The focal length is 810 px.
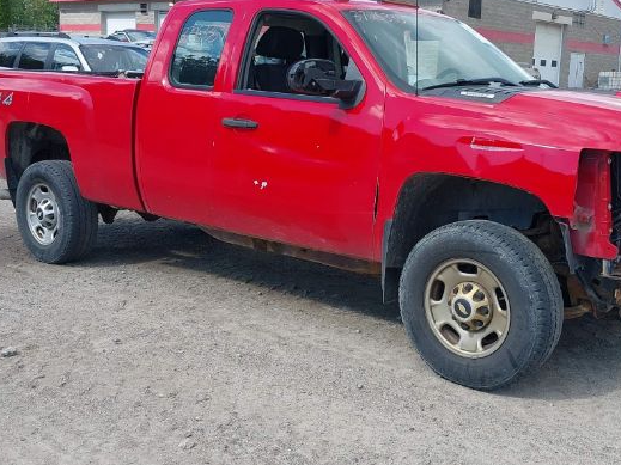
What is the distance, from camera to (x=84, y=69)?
1284 cm

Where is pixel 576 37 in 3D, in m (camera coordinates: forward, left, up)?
(36.68, -12.28, 9.01)

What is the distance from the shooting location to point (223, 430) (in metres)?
3.88

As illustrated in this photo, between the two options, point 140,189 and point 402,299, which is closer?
point 402,299

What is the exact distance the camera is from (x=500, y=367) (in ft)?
13.7

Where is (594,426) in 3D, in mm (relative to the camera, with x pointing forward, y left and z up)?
(3952, -1382, -944)

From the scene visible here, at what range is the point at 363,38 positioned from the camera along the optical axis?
4.81 m

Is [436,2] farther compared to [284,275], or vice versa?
[436,2]

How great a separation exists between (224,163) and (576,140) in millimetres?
2334

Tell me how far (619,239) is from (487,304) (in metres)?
0.75

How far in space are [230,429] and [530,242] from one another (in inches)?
69.5

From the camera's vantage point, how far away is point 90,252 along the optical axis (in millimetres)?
6915

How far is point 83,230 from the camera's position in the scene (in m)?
6.49

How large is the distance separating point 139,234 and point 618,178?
5001mm

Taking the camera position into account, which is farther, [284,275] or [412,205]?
[284,275]

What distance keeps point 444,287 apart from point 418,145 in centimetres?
79

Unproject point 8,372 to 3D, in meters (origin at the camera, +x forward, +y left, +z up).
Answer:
(4.55, 1.63, -0.75)

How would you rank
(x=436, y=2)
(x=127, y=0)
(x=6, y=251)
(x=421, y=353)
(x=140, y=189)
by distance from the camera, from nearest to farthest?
(x=421, y=353) → (x=140, y=189) → (x=6, y=251) → (x=436, y=2) → (x=127, y=0)

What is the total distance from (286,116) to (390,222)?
0.96 metres

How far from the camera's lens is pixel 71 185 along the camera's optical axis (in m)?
6.42

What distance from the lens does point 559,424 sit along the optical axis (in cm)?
396

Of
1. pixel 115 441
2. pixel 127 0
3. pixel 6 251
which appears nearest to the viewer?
pixel 115 441

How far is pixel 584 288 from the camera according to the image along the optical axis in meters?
4.21
